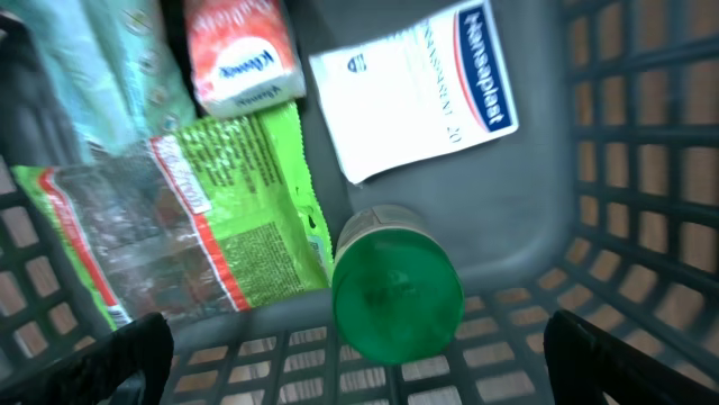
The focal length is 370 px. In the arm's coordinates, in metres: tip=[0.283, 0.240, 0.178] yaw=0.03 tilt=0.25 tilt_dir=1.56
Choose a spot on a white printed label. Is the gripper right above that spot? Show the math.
White printed label: at (181, 173)
Where the gripper would land: (356, 225)
Offset right in the image ≈ -0.105 m
Offset up in the image ≈ 0.024 m
Image right, in the arm's axes = (cos(yaw), sin(yaw)) = (cos(0.03), sin(0.03)) = (1.000, 0.030)
Image up, in the arm's axes = (-sin(yaw), cos(yaw)) = (-0.030, 1.000)
Move = offset right * image right + offset up * image up = -0.105 * (1.000, 0.030) + 0.024 * (-0.030, 1.000) = (-0.106, 0.021) m
Goal = tip + move = (0.283, 0.240) + (-0.106, 0.021) = (0.177, 0.261) m
Length of the move = sqrt((-0.106)^2 + 0.021^2) = 0.108 m
Lined up (within 0.02 m)? 0.108 >= 0.02, so no
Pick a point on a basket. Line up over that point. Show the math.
Basket: at (570, 209)
Where the gripper would land: (356, 225)
Offset right in the image ≈ 0.142 m
Offset up in the image ≈ 0.001 m
Image right, in the arm's axes = (cos(yaw), sin(yaw)) = (cos(0.03), sin(0.03)) = (1.000, 0.030)
Image up, in the arm's axes = (-sin(yaw), cos(yaw)) = (-0.030, 1.000)
Move = offset right * image right + offset up * image up = 0.142 * (1.000, 0.030) + 0.001 * (-0.030, 1.000) = (0.142, 0.005) m
Goal = tip + move = (0.283, 0.240) + (0.142, 0.005) = (0.425, 0.245) m
Length of the move = sqrt(0.142^2 + 0.005^2) = 0.142 m
Lined up before the move (within 0.02 m)? 0.142 >= 0.02, so no
